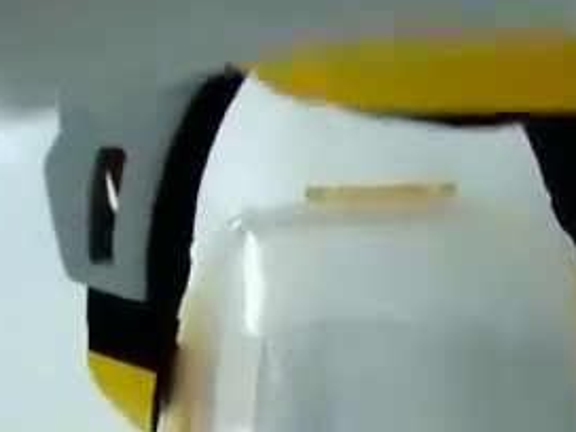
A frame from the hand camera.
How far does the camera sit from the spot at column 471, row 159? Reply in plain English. The spot at column 471, row 159 has a depth from the camera of 304mm.
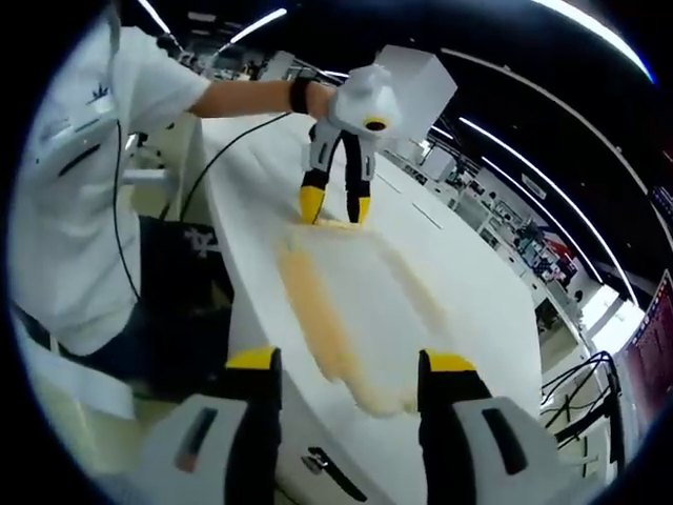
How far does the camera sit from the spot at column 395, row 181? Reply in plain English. The spot at column 395, row 181 has a depth from the camera of 826mm.
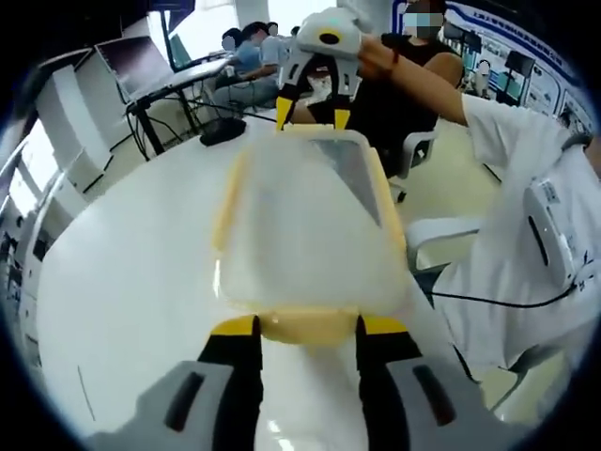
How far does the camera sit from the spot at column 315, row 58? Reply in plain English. The spot at column 315, row 58 has a depth from the camera of 192mm.
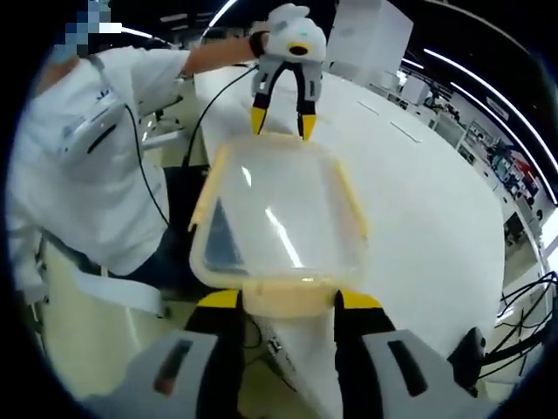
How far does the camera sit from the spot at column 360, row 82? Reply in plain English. The spot at column 360, row 82 has a depth from the camera of 2342mm.
